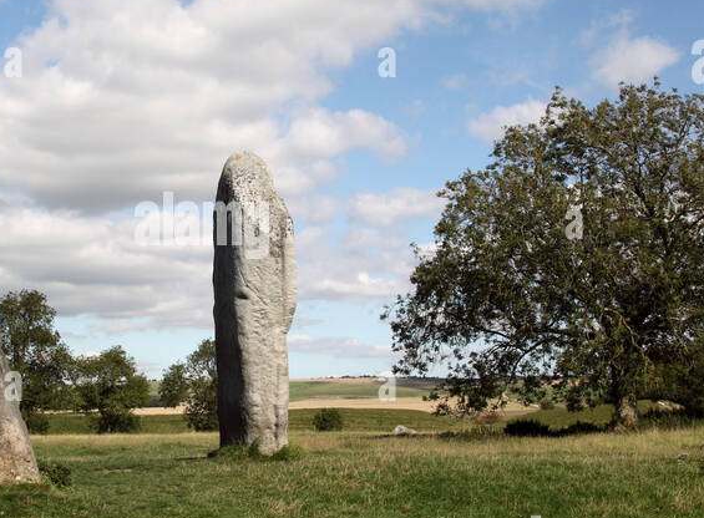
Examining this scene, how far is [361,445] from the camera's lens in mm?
26374

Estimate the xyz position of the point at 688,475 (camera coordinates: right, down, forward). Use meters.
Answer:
(5.28, 3.46, 16.87)

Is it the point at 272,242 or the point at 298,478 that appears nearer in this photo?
the point at 298,478

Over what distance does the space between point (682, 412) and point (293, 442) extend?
1521cm

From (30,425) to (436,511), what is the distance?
4087 centimetres

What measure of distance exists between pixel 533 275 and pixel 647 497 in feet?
56.7

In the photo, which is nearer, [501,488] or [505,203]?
[501,488]

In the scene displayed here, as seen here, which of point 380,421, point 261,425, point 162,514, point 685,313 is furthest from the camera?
point 380,421

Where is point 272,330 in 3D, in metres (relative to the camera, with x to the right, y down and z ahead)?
(-1.68, 1.49, 20.75)

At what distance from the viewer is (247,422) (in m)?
20.6

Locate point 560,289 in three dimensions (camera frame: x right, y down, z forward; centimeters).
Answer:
(627, 96, 3209)

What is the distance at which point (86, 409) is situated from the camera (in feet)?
197

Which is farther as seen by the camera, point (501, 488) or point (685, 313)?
point (685, 313)

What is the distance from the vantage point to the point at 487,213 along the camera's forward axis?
108 feet

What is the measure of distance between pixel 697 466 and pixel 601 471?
1.60 m

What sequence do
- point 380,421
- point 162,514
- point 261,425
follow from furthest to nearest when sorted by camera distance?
point 380,421 → point 261,425 → point 162,514

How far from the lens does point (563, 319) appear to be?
3257 cm

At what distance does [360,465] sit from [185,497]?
3.75 metres

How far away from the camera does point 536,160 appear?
34.1 m

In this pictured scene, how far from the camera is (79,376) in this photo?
58.8 m

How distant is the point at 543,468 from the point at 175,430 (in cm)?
4389

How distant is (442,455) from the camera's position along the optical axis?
2128 centimetres

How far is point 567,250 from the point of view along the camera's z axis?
31.4m
